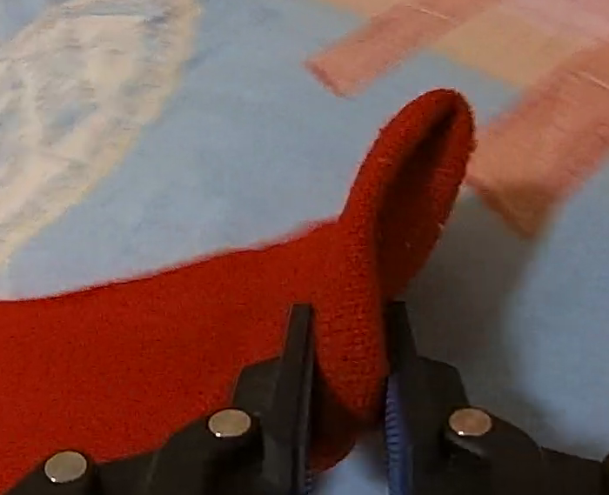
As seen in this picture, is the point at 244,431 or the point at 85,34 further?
the point at 85,34

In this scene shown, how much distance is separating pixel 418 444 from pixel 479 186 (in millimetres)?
126

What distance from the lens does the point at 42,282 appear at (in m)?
0.275

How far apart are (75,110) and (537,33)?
1.027 ft

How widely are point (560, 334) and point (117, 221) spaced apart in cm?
22.5

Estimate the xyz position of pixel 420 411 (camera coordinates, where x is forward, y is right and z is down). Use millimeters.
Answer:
(82, 18, 27)

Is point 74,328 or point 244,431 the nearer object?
point 244,431

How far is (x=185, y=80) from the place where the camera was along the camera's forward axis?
32.5cm

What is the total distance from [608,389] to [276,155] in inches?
7.11

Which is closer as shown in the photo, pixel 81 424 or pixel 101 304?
pixel 81 424

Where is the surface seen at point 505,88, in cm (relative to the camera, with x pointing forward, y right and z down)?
(21.5, 8.8, -6.9)

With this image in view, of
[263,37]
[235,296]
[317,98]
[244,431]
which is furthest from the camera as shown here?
[263,37]

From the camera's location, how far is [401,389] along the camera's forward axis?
8.7 centimetres

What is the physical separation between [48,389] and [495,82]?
0.233m

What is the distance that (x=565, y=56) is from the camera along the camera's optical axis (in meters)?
0.211

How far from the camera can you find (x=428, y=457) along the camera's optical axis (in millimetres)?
74

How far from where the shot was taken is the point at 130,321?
200 millimetres

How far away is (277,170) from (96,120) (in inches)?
6.65

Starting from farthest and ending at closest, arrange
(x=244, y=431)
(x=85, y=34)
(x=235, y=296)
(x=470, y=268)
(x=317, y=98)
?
1. (x=85, y=34)
2. (x=317, y=98)
3. (x=235, y=296)
4. (x=470, y=268)
5. (x=244, y=431)

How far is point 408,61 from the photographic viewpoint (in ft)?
0.834

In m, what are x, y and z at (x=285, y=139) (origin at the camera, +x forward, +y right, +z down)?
(0.258, -0.009, -0.052)

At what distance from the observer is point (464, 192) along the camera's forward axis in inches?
7.22

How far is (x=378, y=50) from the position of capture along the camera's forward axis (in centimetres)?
26.9
